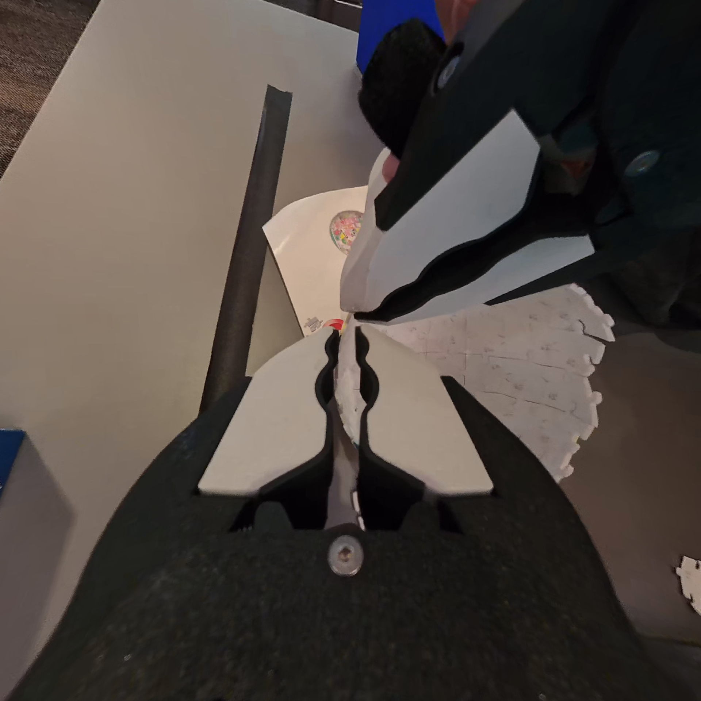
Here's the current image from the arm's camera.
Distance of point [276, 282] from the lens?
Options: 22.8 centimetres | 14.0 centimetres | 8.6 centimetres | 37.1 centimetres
22.8 centimetres
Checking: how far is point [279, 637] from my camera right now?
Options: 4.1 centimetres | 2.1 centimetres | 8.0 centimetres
4.1 centimetres
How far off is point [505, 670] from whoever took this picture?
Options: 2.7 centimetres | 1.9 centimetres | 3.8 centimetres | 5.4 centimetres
3.8 centimetres
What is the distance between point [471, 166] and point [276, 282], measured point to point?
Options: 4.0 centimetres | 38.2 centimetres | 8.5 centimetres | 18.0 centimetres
18.0 centimetres
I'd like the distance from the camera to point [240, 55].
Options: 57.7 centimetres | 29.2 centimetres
29.2 centimetres
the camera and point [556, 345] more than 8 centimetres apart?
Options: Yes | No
Yes
